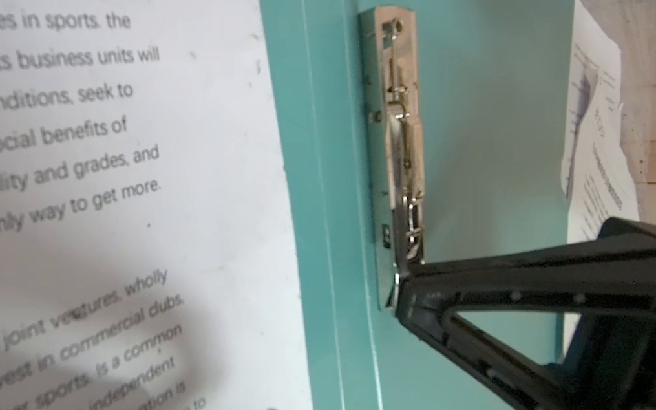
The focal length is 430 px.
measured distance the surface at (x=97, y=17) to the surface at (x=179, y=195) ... 39 mm.
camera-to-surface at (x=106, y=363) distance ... 81 mm.
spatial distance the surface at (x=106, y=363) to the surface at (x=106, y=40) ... 61 mm.
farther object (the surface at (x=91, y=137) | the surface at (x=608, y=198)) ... The surface at (x=608, y=198).
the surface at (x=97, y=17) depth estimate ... 75 mm.
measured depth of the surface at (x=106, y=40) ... 77 mm.
